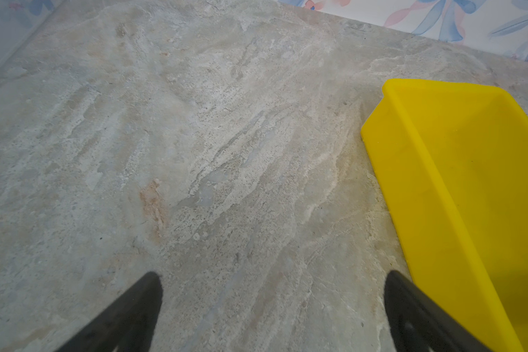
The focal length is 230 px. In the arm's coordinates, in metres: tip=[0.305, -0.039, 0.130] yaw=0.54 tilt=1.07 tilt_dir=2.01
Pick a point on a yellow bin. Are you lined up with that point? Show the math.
Yellow bin: pixel (466, 172)
Spot straight below the gripper: (246, 301)
Error right in the picture ≈ 0.283 m
Error up in the picture ≈ 0.135 m
Picture right, in the arm's axes = (cos(yaw), sin(yaw)) = (cos(0.54), sin(0.54)) = (0.858, 0.514)
Picture up, in the arm's axes = (-sin(yaw), cos(yaw)) = (-0.514, 0.858)
Move = error right · picture right + error up · picture up = 0.283 · (0.858, 0.514) + 0.135 · (-0.514, 0.858) = (0.173, 0.261) m
New position = tip + move = (0.305, -0.039) + (0.173, 0.261) = (0.478, 0.222) m
Distance to move = √(0.173² + 0.261²) = 0.313 m
Lined up (within 0.02 m)? 0.313 ≥ 0.02, so no
